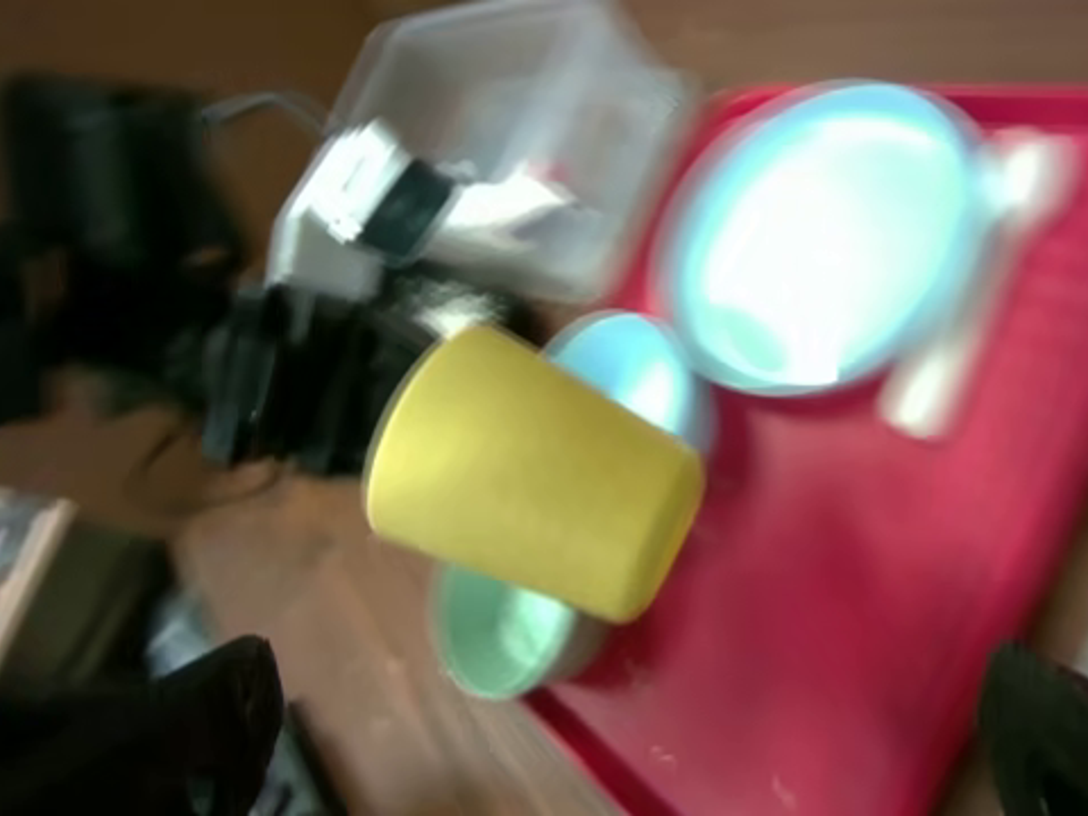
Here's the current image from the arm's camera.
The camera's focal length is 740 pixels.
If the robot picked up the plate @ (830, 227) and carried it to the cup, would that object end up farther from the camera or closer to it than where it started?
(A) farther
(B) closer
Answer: (B) closer
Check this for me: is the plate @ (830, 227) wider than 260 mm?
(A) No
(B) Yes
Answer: (A) No
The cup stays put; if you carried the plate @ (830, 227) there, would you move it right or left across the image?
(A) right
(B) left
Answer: (B) left
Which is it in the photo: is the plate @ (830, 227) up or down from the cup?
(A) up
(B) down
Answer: (A) up
